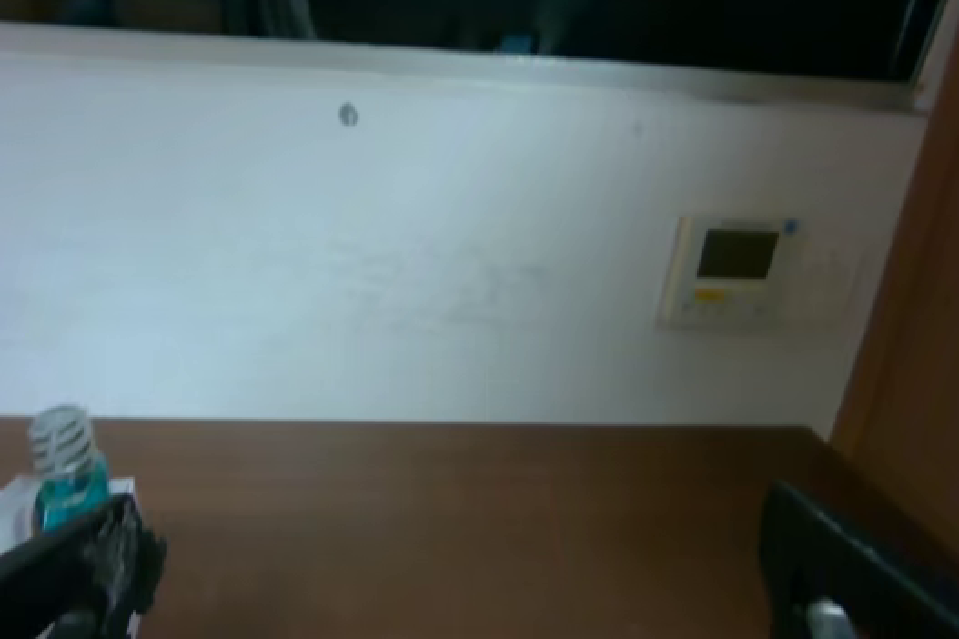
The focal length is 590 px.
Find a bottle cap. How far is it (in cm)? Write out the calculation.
Pixel: (59, 466)
Opposite edges: (51, 409), (71, 473)
Apparent size = √((71 − 51)² + (473 − 409)²) = 67 px
True size ≈ 4.0 cm
Distance from the camera = focal length × true size ÷ apparent size = 590 × 4.0 ÷ 67 = 35.2 cm
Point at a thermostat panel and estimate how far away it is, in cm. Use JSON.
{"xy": [739, 272], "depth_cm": 62.7}
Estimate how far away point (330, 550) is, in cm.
49.6
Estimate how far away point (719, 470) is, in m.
0.629
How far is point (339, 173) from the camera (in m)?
0.566
